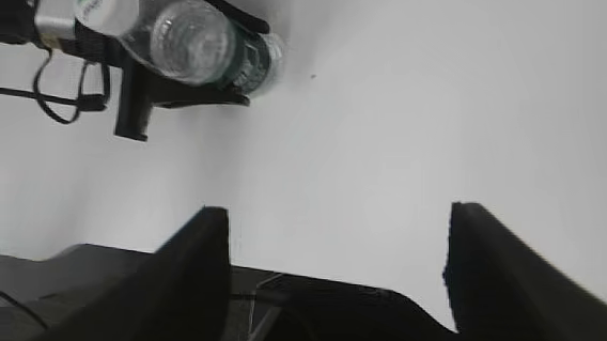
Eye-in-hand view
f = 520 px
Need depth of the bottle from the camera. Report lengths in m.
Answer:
0.385
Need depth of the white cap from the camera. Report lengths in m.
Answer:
0.303
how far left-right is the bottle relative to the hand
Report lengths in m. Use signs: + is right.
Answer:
-0.069
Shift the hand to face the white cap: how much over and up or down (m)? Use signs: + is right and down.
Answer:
(-0.130, -0.016)
